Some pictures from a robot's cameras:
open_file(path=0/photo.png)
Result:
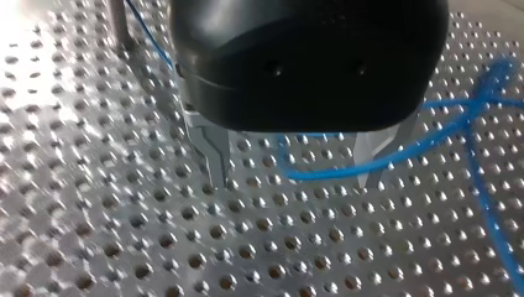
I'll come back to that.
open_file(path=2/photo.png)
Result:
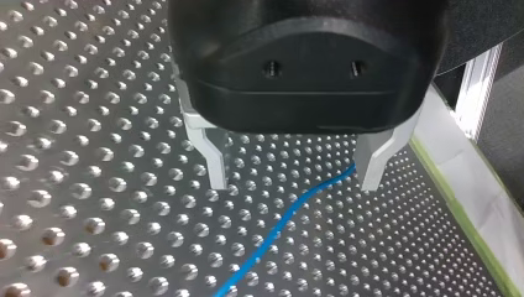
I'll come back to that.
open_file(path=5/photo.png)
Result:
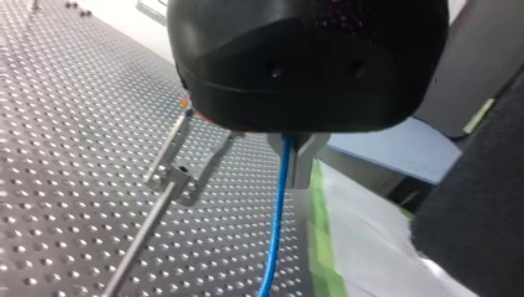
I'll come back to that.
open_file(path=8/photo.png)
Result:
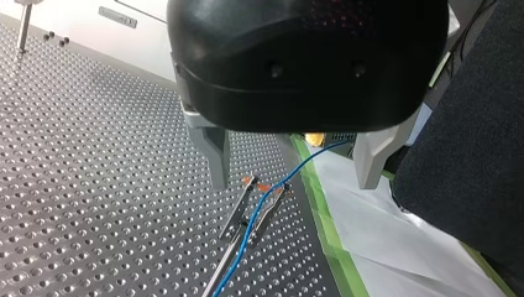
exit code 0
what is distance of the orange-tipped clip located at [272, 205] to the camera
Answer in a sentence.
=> The orange-tipped clip located at [272, 205] sits about 11 inches away.
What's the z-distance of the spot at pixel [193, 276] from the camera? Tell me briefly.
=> Around 16 inches.
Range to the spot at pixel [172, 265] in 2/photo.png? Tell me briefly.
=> About 8 inches.
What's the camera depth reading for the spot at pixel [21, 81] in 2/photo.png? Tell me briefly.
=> 8 inches, roughly.
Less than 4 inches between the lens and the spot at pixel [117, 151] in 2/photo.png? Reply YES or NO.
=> NO
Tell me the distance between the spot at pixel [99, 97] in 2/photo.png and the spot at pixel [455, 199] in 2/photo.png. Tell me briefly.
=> Somewhere around 21 inches.
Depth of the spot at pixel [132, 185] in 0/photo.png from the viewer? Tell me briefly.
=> Roughly 9 inches.
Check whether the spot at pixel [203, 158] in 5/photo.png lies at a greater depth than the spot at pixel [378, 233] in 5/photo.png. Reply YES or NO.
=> NO
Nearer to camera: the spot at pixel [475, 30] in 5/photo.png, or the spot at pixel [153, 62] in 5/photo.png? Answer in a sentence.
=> The spot at pixel [153, 62] in 5/photo.png is nearer.
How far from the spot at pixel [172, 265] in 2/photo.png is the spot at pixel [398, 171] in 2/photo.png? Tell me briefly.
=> roughly 14 inches
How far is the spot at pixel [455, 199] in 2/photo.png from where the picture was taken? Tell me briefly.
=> Roughly 23 inches from the viewpoint.
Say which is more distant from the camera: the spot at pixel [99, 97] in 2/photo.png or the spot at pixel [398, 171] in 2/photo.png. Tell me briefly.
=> Probably the spot at pixel [398, 171] in 2/photo.png.
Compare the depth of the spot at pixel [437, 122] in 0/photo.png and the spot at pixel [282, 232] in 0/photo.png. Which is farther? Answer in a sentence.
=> The spot at pixel [437, 122] in 0/photo.png is more distant.
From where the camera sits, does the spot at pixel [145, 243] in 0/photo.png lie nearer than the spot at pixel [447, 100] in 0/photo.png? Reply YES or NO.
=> YES
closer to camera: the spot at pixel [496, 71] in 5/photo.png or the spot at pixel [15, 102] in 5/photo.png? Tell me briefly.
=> The spot at pixel [15, 102] in 5/photo.png.
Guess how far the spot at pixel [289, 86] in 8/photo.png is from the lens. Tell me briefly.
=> Approximately 3 inches.
